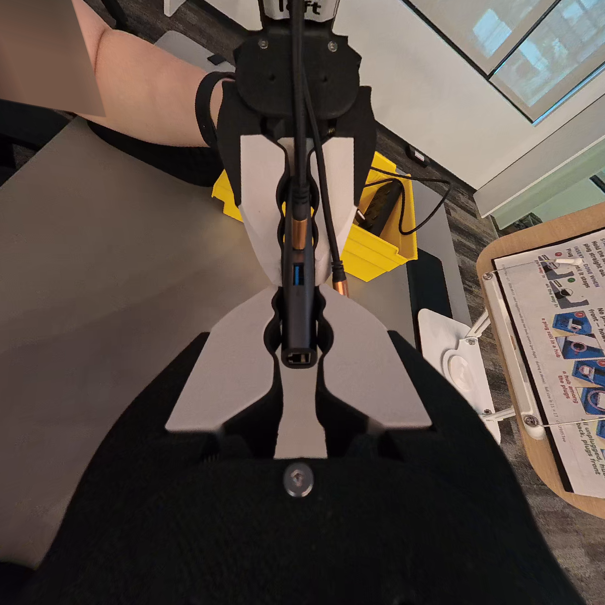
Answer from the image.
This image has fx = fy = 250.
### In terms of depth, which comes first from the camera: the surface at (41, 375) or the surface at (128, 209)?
surface at (41, 375)

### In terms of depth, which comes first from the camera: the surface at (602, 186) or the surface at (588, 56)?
surface at (588, 56)

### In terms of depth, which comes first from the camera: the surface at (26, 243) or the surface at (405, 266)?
surface at (26, 243)

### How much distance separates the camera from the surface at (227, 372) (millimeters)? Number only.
79

